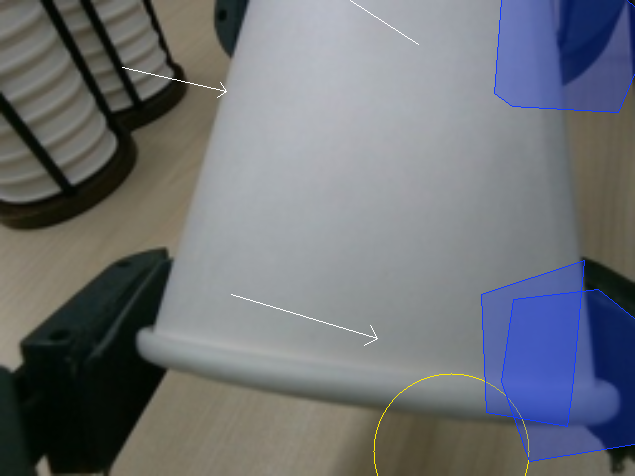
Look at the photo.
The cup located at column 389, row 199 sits 6.0 centimetres from the camera.
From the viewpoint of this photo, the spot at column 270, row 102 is 7.1 centimetres away.
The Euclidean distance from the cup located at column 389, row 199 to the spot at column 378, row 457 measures 12.1 centimetres.
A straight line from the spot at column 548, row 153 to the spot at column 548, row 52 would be 1.9 centimetres long.
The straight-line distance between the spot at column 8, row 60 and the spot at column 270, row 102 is 22.0 centimetres.
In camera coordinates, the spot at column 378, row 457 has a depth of 14.9 centimetres.
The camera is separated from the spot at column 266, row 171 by 6.7 centimetres.
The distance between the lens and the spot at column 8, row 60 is 21.7 centimetres.
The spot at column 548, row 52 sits 7.2 centimetres from the camera.
